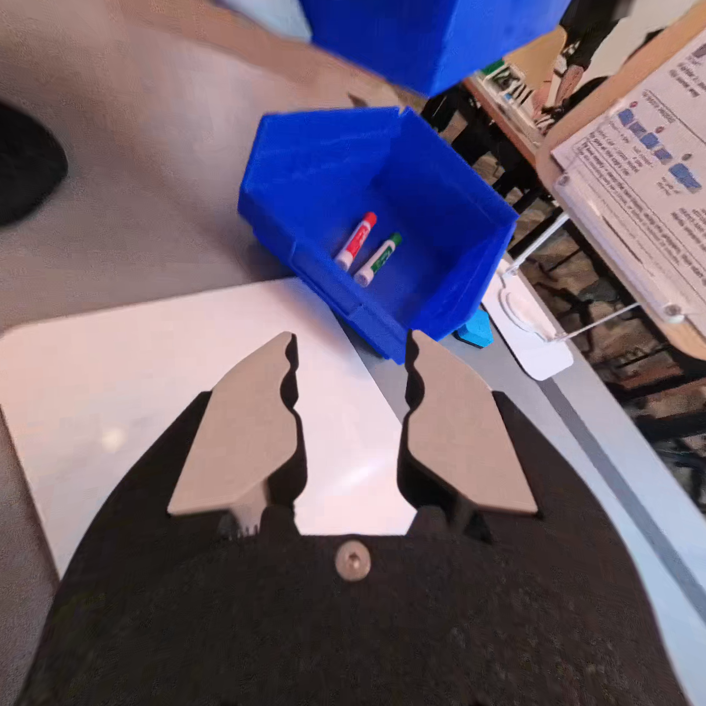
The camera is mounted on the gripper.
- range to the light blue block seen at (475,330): 372 mm
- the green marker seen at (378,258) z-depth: 348 mm
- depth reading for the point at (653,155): 324 mm
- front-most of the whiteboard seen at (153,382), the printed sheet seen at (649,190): the whiteboard
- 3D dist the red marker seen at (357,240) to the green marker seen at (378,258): 31 mm
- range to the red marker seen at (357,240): 337 mm
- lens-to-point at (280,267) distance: 297 mm
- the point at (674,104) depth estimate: 312 mm
